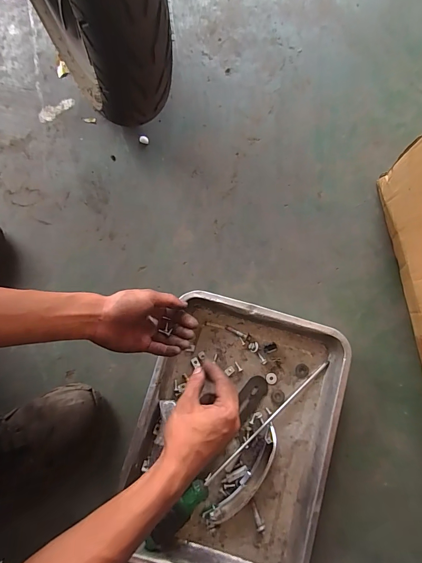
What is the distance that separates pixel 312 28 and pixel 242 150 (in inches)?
12.50

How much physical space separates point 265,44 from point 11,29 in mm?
500

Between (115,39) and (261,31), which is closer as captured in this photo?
(115,39)

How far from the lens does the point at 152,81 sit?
1.288 feet

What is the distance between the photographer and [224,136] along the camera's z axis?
0.620 m

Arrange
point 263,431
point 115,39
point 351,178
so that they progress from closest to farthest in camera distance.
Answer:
point 115,39, point 263,431, point 351,178

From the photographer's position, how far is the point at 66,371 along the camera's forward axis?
567mm

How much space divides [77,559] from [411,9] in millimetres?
1055

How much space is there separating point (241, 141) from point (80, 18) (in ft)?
1.114

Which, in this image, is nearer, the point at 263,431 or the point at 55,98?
the point at 263,431

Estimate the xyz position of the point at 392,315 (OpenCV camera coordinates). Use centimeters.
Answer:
(32.6, 5.8, 55.1)

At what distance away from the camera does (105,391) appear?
21.94 inches

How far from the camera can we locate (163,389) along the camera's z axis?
54.7 cm

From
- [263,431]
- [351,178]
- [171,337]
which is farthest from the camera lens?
[351,178]

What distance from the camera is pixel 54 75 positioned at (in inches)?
25.37

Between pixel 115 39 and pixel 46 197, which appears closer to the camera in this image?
pixel 115 39

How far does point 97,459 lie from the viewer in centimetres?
53.1

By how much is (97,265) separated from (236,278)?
0.248 m

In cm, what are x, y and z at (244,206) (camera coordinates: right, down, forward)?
(6.6, -14.3, 59.6)

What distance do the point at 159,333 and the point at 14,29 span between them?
672mm

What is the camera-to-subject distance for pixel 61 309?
396 mm

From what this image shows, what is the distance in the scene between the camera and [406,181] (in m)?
0.490

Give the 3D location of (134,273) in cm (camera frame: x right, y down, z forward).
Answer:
(-13.2, -1.6, 58.8)
